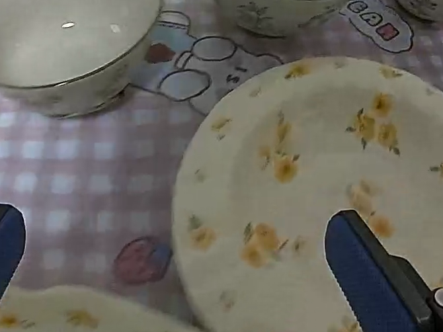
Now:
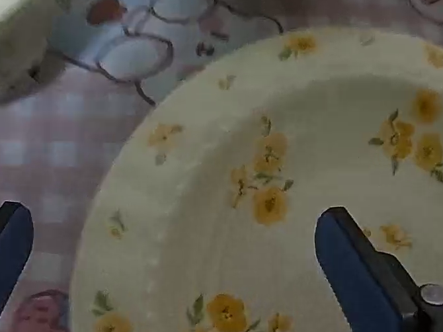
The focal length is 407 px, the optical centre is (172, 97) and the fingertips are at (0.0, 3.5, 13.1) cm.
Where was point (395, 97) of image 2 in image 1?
[361, 100]
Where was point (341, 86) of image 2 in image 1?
[326, 95]
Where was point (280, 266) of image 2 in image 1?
[296, 207]
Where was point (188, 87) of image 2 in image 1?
[228, 98]
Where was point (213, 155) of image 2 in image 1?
[250, 136]
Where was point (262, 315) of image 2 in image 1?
[289, 237]
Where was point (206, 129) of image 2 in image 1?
[244, 121]
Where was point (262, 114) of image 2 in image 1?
[277, 112]
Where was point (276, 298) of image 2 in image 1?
[296, 226]
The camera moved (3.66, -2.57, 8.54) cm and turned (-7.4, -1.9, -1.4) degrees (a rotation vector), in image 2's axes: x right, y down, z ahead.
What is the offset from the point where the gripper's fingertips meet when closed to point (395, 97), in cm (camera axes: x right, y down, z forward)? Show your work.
Same point in image 1: (361, 100)
Lens distortion: large, but it mostly cancels out here
Without the rotation = (361, 100) rotated by (7.4, 1.9, 1.4) degrees = (380, 52)
Parallax in y = 52 - 97 = -45 px
Pixels from centre = 52 - 97 = -45 px
Depth = (focal length · move down - pixels from centre · move ahead) / parallax = (407 · (-2.57) - (-45) · 8.54) / (-45) = (-1045.99 - (-384.3)) / (-45) = -661.69 / (-45) = 14.7 cm
Right of the camera ≈ 8.9 cm
Down from the camera ≈ 0.0 cm
From the fingertips = (right, down, depth) - fingertips = (8.9, 0.0, 14.7) - (0.0, 3.5, 13.1) = (8.9, -3.5, 1.6) cm
If I closed now, would that point be between the fingertips? no
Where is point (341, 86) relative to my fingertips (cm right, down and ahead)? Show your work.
Same point in image 1: (326, 95)
Lens distortion: large, but it mostly cancels out here
Without the rotation = (326, 95) rotated by (7.4, 1.9, 1.4) degrees = (344, 46)
Parallax in y = 46 - 86 = -40 px
Pixels from centre = 46 - 97 = -51 px
Depth = (focal length · move down - pixels from centre · move ahead) / parallax = (407 · (-2.57) - (-51) · 8.54) / (-40) = (-1045.99 - (-435.54)) / (-40) = -610.45 / (-40) = 15.3 cm
Right of the camera ≈ 6.8 cm
Down from the camera ≈ -0.4 cm
From the fingertips = (right, down, depth) - fingertips = (6.8, -0.4, 15.3) - (0.0, 3.5, 13.1) = (6.8, -3.9, 2.2) cm
If I closed now, would that point be between the fingertips? no
